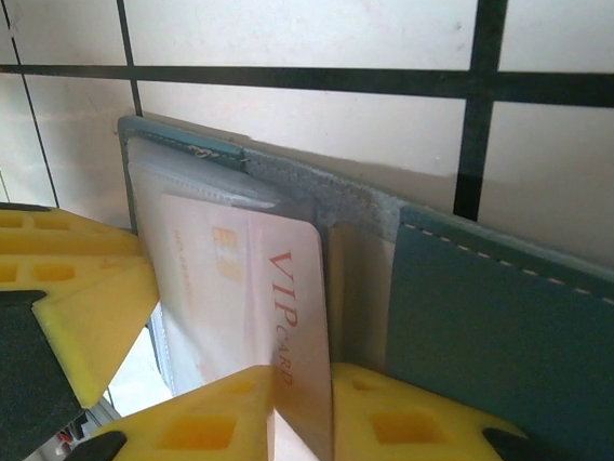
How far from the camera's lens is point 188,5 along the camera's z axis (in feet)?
0.31

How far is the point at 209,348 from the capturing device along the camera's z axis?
11.5 centimetres

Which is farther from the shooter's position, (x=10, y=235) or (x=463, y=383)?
(x=10, y=235)

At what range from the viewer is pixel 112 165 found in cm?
14.9

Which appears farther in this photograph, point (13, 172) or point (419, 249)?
point (13, 172)

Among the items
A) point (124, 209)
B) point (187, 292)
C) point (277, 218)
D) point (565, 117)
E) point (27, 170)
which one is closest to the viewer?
point (565, 117)

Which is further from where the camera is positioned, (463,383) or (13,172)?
(13,172)

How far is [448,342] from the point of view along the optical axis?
70mm

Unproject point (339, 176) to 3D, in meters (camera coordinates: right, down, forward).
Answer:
(0.006, -0.010, 0.080)

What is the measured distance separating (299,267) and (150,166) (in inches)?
2.24

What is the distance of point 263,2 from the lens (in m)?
0.08

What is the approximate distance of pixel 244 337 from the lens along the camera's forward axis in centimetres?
9.9

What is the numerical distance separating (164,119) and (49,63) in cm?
8.0

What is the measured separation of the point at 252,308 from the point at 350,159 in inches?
1.55

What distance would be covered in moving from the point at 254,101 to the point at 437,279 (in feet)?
0.17

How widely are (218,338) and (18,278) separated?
5.1cm

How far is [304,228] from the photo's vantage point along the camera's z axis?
0.251 feet

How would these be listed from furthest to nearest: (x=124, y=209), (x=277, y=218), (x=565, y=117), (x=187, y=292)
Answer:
1. (x=124, y=209)
2. (x=187, y=292)
3. (x=277, y=218)
4. (x=565, y=117)

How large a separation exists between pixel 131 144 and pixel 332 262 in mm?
75

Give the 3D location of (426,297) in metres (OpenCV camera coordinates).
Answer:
(0.020, 0.011, 0.071)

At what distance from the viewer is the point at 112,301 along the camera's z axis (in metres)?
0.11

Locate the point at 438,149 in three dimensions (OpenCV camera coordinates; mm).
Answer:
(20, -13, 67)

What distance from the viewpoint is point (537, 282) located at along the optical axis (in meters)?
0.06
